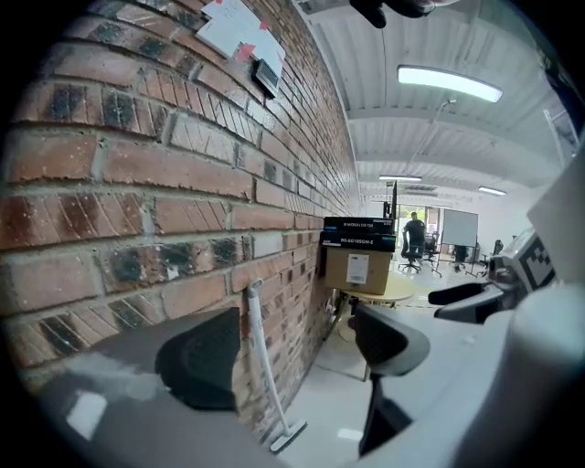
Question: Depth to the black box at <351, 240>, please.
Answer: 0.636 meters.

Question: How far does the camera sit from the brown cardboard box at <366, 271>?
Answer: 0.630 meters.

